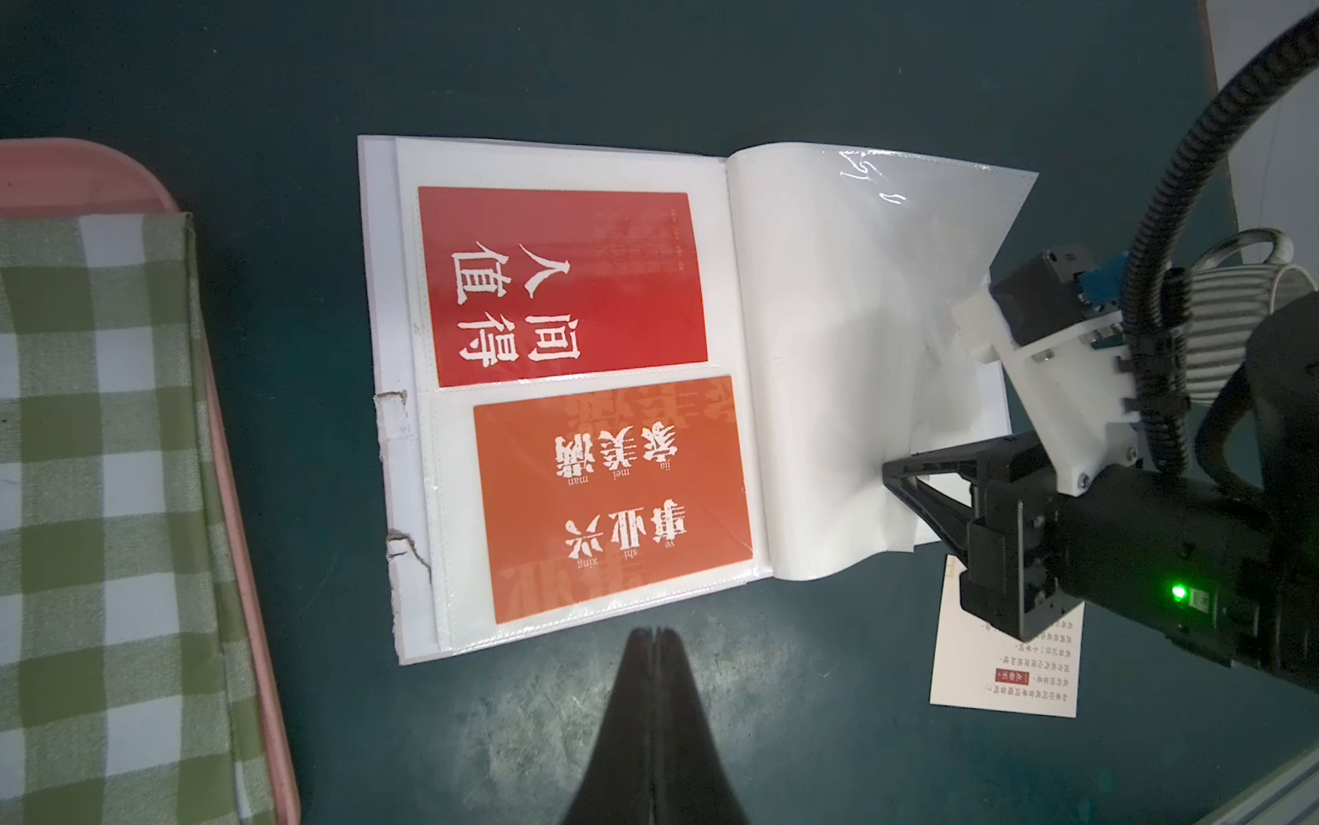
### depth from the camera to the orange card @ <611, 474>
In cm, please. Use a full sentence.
From the viewpoint of this photo, the orange card @ <611, 474> is 24.4 centimetres away.

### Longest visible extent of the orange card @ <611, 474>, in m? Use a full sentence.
A ruler laid along the orange card @ <611, 474> would read about 0.140 metres.

